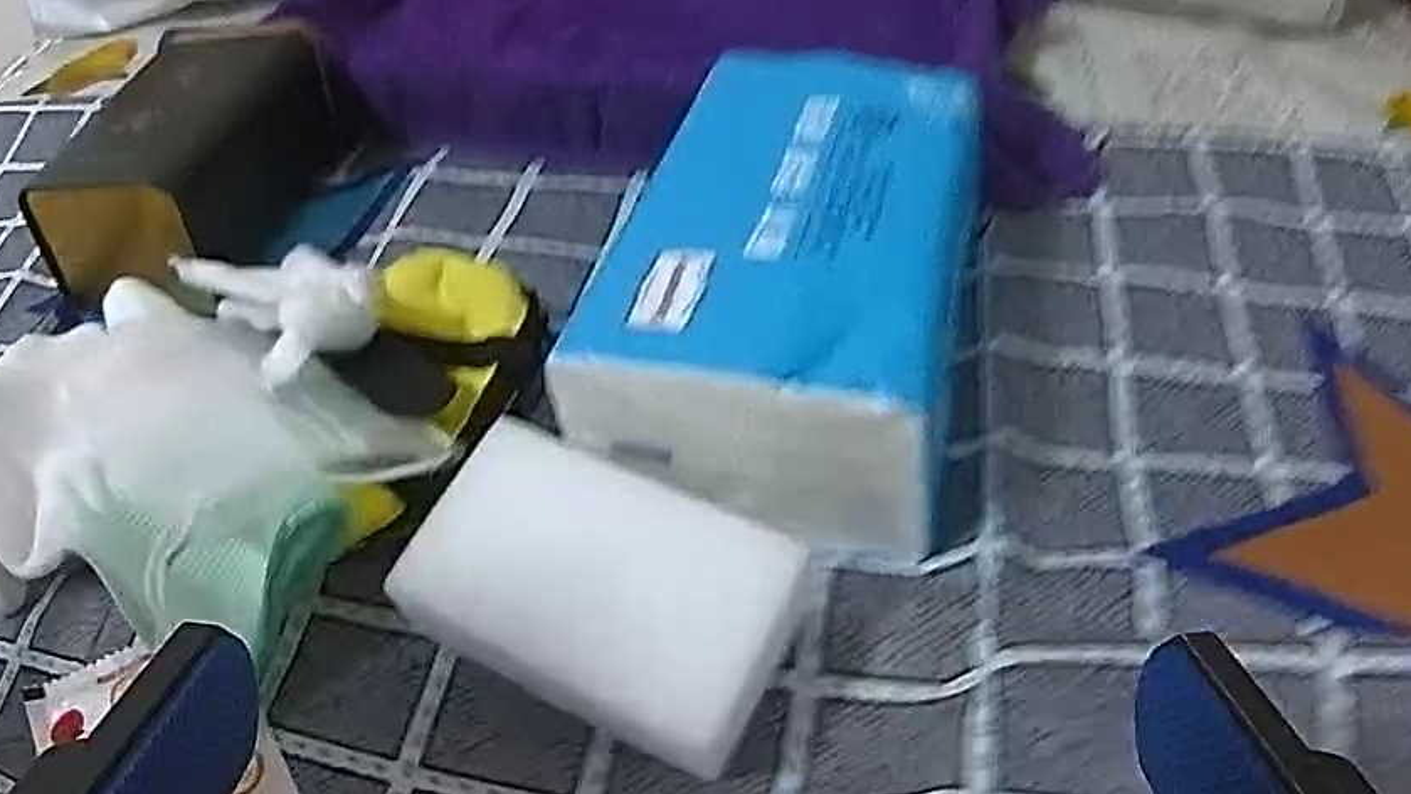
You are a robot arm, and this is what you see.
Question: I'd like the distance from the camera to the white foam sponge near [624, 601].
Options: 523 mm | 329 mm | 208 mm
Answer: 208 mm

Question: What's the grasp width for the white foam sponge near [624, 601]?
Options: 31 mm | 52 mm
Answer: 52 mm

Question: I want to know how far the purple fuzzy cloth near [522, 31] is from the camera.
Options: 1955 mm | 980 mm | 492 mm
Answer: 492 mm

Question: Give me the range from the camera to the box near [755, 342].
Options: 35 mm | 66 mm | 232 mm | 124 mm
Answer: 232 mm

